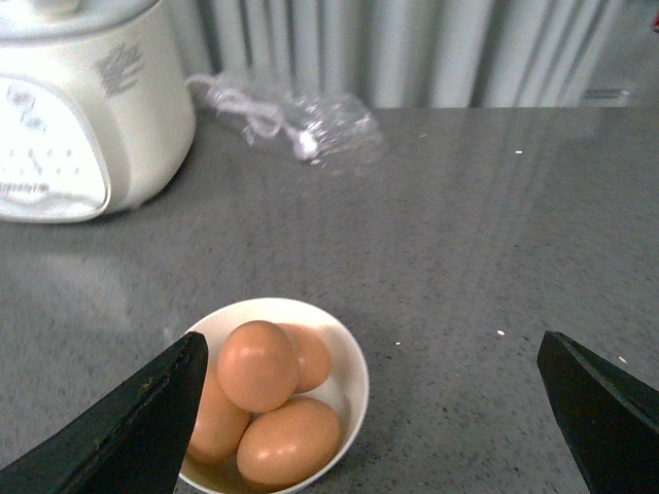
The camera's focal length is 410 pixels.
The egg at (257, 360) measures 3.9 cm across.
A straight line from the egg at (257, 360) to the white bowl at (344, 390) would be 6.8 cm long.
The scene depth at the white bowl at (344, 390) is 24.0 cm.
From the lens, the egg at (257, 360) is about 19.6 cm away.
